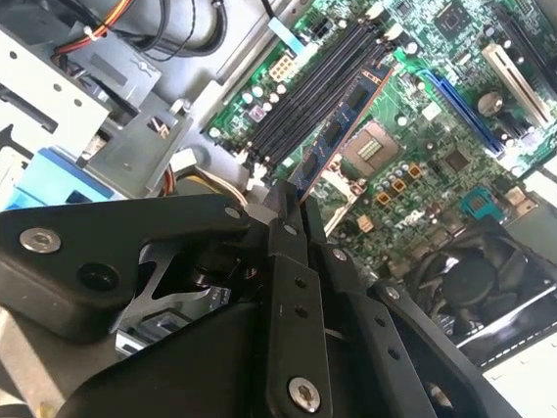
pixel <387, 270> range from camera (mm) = 400
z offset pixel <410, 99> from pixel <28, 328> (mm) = 259
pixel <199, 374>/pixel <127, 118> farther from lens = pixel <127, 118>
